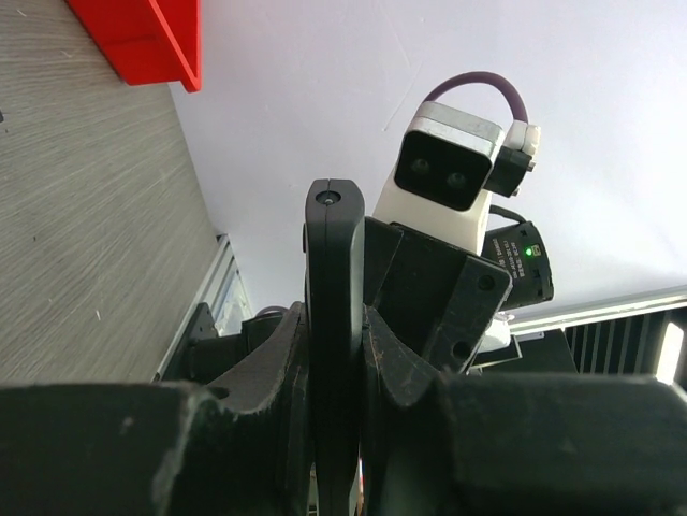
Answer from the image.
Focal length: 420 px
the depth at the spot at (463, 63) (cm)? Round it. 66 centimetres from the camera.
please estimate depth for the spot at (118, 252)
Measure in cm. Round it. Looks like 39 centimetres.
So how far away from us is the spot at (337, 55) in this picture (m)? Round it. The spot at (337, 55) sits about 0.64 metres away.
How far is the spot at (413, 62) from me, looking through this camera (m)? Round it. Somewhere near 0.65 metres.
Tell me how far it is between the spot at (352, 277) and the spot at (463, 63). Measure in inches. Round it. Roughly 26 inches in a straight line.
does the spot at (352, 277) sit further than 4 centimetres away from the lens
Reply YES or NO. YES
